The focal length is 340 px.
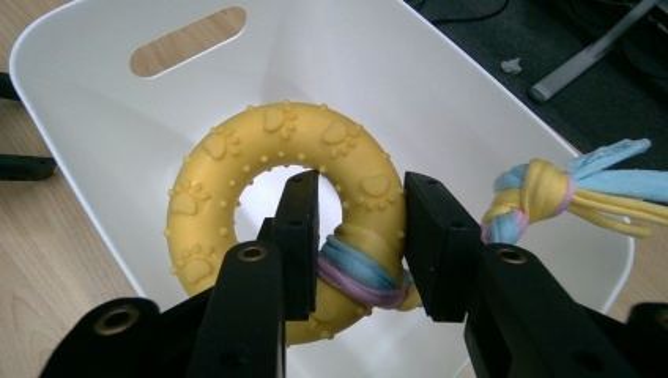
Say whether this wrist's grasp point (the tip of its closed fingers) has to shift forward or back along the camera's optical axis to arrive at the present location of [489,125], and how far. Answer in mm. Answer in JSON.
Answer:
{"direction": "forward", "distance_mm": 82}

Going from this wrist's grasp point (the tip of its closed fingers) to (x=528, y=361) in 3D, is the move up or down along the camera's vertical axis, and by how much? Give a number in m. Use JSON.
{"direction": "down", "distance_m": 0.019}

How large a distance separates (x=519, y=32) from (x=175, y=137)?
4.838 feet

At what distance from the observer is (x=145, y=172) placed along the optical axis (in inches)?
10.28

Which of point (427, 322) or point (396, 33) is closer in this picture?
point (396, 33)

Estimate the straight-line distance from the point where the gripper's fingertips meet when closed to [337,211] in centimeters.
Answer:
17.8

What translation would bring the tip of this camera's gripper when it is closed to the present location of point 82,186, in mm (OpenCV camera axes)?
(-107, -7, 21)

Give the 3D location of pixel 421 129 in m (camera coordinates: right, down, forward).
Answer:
(0.061, -0.041, 0.239)

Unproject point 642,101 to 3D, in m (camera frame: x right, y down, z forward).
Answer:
(1.157, -0.327, 1.277)

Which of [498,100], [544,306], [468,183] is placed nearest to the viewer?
[544,306]

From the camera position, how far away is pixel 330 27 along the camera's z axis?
247 mm

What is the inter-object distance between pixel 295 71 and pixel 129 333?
26.9 centimetres

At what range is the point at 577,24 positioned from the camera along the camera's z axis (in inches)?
54.88

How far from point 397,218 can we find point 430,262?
0.060ft

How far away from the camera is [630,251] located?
14.2 cm

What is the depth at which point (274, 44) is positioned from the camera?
267 mm

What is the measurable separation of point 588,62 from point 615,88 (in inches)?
5.84

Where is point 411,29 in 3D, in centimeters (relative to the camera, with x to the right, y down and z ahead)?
(4.6, -9.4, 20.1)

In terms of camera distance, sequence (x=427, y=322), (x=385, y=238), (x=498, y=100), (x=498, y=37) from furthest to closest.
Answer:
(x=498, y=37)
(x=427, y=322)
(x=498, y=100)
(x=385, y=238)

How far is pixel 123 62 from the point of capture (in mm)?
201

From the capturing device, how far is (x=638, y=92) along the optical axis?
1.292m

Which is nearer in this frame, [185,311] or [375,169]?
[185,311]

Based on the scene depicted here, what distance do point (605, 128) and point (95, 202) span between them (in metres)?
1.520

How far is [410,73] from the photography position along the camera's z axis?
0.719 feet

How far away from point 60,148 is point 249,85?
0.171m

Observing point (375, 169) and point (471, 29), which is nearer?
point (375, 169)

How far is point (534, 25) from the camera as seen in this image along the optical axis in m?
1.359
